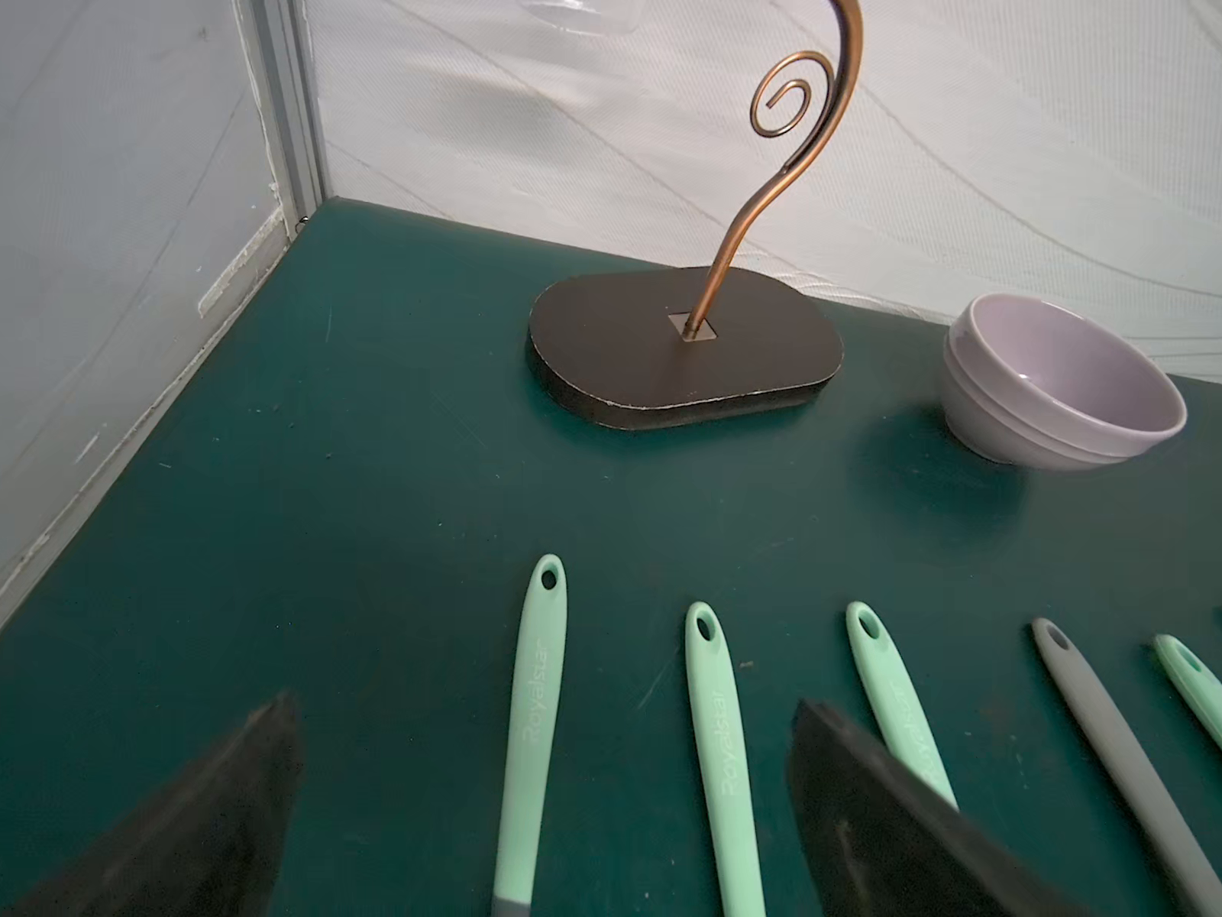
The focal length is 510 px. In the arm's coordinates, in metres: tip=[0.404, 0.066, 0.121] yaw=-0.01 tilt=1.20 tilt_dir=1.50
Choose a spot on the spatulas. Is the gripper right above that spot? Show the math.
Spatulas: at (715, 737)
Spot straight below the gripper: (502, 822)
Gap right in the picture ≈ 0.079 m
Gap up in the picture ≈ 0.026 m
Picture right, in the arm's axes = (cos(yaw), sin(yaw)) = (cos(-0.01), sin(-0.01)) = (1.000, -0.010)
Picture up, in the arm's axes = (-sin(yaw), cos(yaw)) = (0.010, 1.000)
Move = gap right × picture right + gap up × picture up = 0.079 × (1.000, -0.010) + 0.026 × (0.010, 1.000) = (0.079, 0.025) m
Goal = tip + move = (0.404, 0.066) + (0.079, 0.025) = (0.483, 0.091) m
Distance to move = √(0.079² + 0.025²) = 0.083 m
Lined up (within 0.02 m)? 0.083 ≥ 0.02, so no
